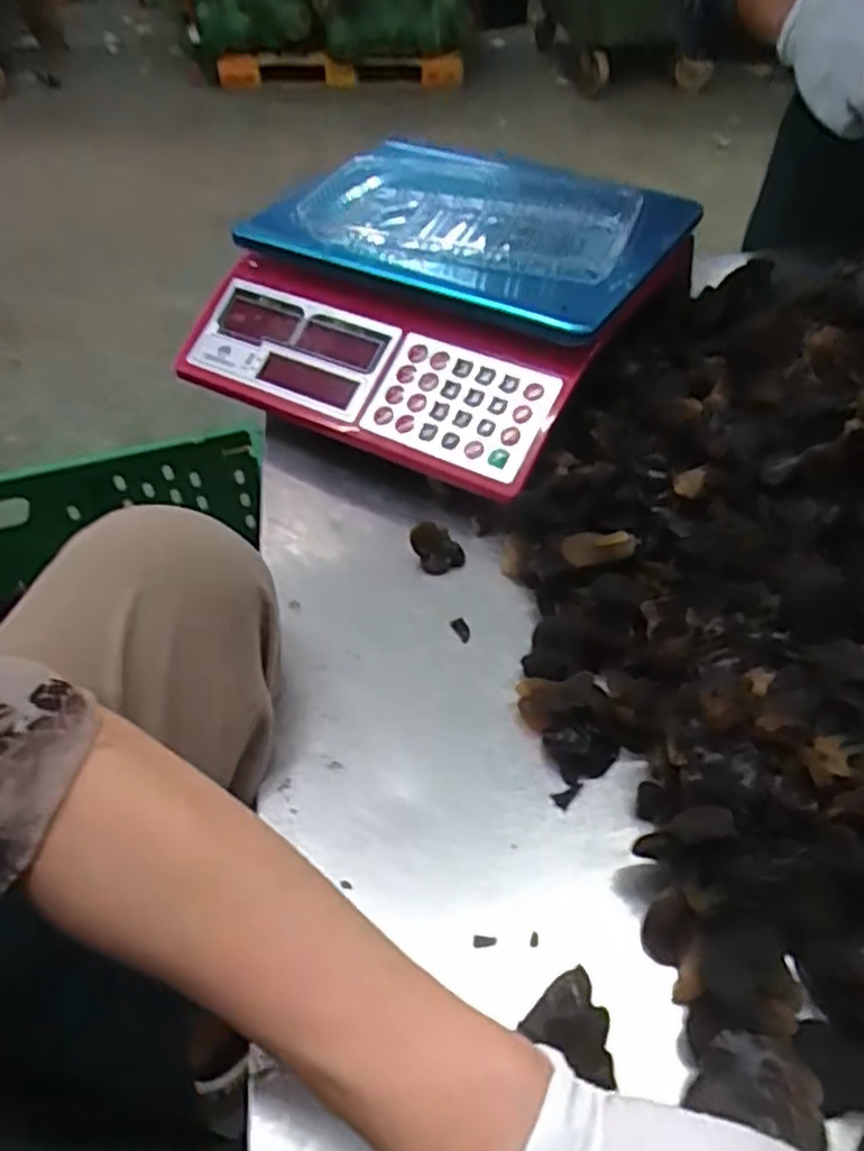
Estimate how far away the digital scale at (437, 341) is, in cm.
58.4
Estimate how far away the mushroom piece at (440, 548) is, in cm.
49.3
